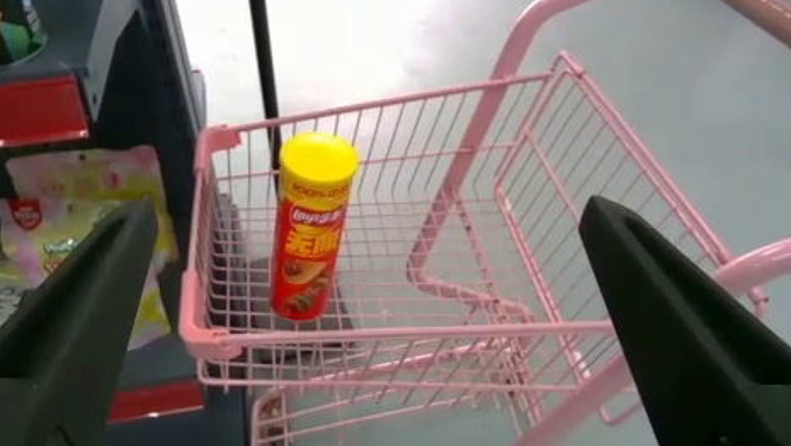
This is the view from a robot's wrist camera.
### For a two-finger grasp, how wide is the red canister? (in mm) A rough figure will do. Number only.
63

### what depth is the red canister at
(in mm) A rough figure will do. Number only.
508

